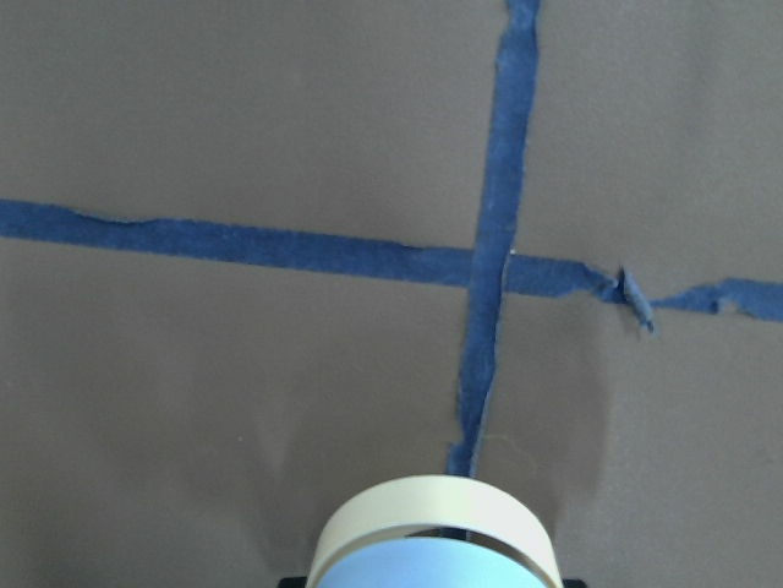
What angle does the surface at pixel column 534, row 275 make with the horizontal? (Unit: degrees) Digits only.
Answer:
0
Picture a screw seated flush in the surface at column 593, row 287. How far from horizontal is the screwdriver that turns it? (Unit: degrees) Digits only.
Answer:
90
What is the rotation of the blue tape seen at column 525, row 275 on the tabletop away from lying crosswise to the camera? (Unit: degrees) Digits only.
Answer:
6
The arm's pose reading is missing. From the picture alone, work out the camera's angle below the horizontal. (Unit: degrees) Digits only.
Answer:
81
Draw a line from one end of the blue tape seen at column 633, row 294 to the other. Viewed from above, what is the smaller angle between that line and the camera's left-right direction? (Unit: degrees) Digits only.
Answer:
57
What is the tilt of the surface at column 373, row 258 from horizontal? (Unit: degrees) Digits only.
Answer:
0
